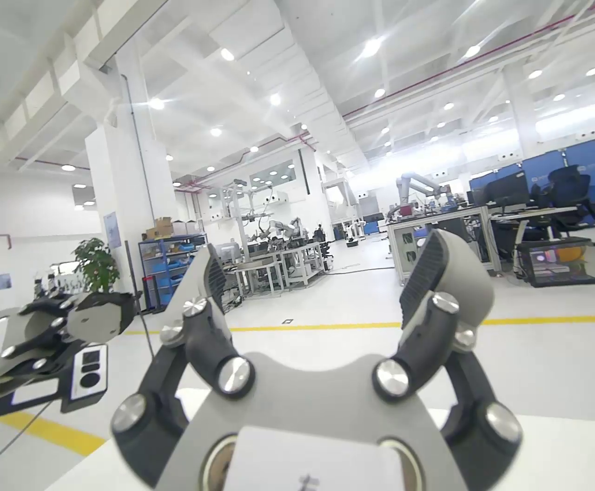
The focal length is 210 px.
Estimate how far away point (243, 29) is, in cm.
322.1
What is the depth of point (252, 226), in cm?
451.1
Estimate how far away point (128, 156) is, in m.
4.089
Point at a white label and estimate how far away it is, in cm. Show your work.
Location: (269, 459)
Edges: (232, 458), (399, 458)
Size in the image = 399 − 232 = 167 px
True size ≈ 3.4 cm
Depth = focal length × true size / size in the image = 210 × 3.4 / 167 = 4.3 cm
